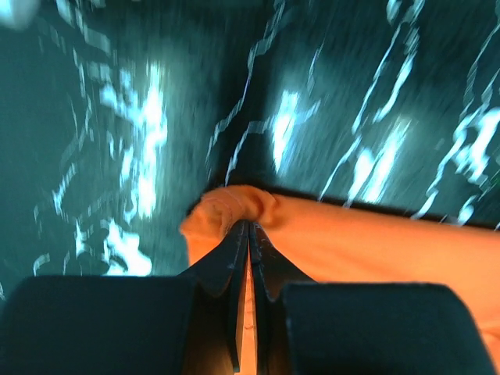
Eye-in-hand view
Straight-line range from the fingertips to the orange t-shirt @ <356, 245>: 0.06m.
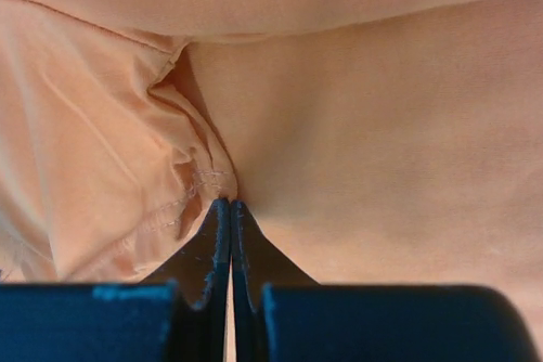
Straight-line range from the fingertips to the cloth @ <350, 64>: 0.07m.
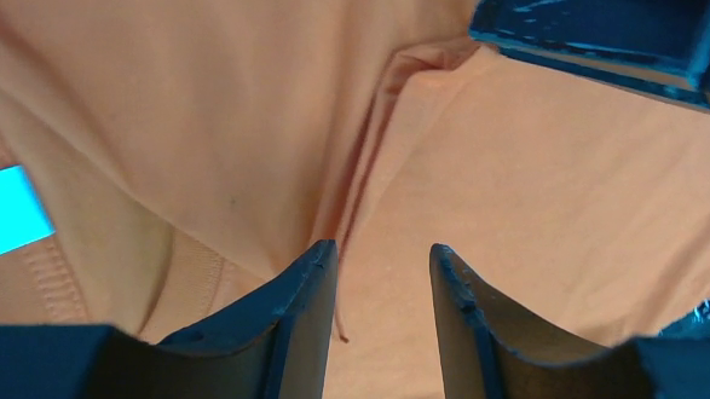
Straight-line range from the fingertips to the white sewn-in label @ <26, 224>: 0.12m.
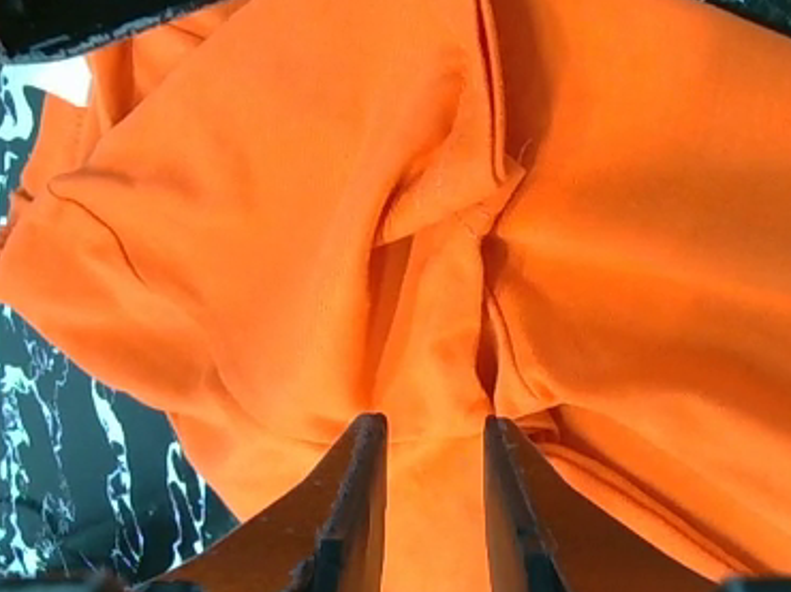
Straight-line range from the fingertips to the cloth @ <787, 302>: 0.08m.
